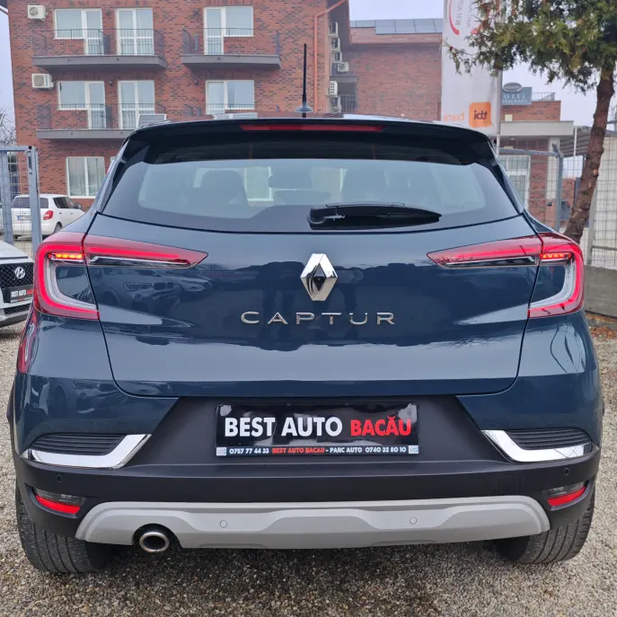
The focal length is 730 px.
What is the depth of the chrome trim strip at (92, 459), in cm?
187.7
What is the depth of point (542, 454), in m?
1.903
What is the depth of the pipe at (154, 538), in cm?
195.0
